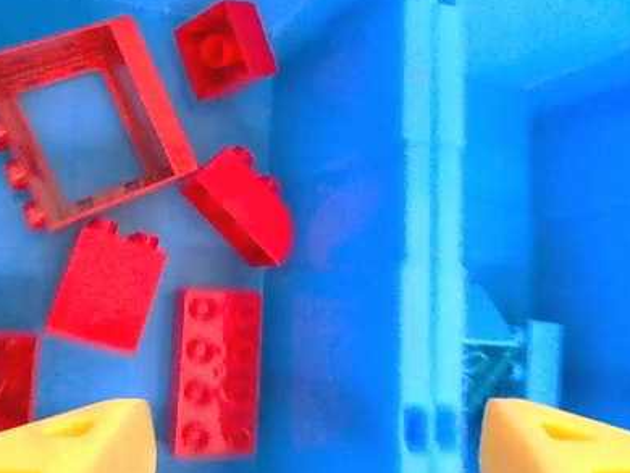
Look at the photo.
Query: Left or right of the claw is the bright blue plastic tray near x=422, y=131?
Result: right
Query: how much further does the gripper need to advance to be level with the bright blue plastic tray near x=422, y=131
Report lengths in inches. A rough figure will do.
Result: 4 in
